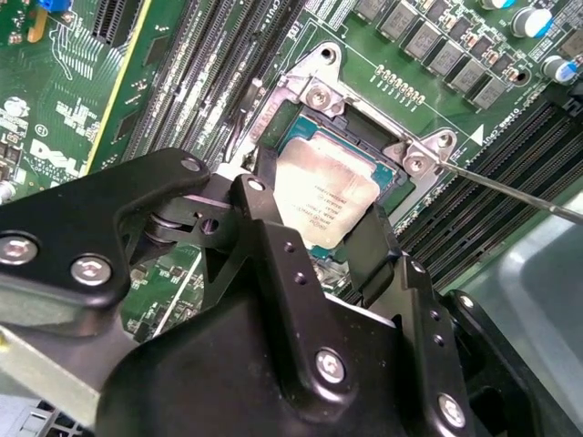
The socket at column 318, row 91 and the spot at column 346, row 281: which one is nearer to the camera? The socket at column 318, row 91.
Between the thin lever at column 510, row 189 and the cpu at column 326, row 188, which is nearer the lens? The thin lever.
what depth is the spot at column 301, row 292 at Roughly 76 mm.
